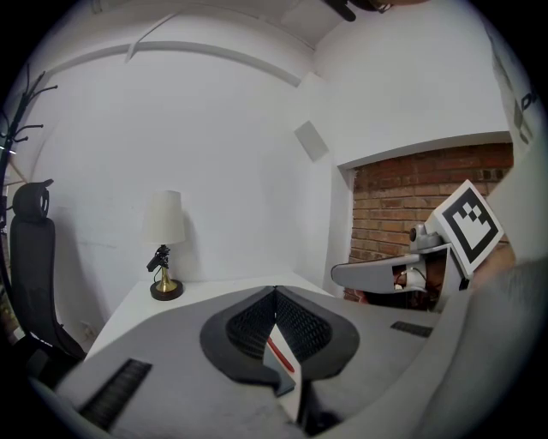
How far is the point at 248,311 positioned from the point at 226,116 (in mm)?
826

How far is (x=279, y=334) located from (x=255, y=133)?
0.892 metres

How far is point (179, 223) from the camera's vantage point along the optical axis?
0.400 m

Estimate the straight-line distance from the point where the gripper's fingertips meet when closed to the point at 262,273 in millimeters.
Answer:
629

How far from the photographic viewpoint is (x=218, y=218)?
0.576m

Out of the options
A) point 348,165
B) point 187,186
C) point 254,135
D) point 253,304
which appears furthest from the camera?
point 348,165

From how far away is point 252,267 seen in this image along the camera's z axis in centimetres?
65.6

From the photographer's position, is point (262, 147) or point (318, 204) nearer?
point (262, 147)

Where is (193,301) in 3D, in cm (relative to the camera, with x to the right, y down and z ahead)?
(-30.0, 30.3, 38.7)

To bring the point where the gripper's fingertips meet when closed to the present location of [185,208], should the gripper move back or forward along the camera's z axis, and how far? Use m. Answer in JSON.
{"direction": "forward", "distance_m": 0.396}

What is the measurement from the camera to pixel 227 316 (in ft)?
0.190

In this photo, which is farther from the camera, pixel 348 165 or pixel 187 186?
pixel 348 165

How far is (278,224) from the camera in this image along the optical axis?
0.724m

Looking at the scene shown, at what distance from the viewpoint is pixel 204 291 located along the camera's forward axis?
0.468m

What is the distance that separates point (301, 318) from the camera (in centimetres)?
7.1

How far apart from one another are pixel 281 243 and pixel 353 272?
61.8 centimetres

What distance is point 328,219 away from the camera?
707 millimetres

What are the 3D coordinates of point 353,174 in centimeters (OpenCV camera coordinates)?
(52.7, -30.5, 76.9)

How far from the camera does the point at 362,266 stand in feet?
0.376

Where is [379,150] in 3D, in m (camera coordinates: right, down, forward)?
(0.515, -0.340, 0.488)

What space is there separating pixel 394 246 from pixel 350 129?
704 millimetres

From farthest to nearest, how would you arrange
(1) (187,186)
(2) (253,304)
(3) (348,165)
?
(3) (348,165) > (1) (187,186) > (2) (253,304)

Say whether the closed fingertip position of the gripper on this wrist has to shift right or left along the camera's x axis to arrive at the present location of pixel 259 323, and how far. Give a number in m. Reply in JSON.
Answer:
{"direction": "left", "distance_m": 0.019}

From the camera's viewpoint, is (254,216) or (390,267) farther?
(254,216)

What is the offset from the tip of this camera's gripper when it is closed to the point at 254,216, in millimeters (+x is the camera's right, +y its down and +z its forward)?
(-111, -70, 549)

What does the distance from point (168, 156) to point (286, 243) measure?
756 millimetres
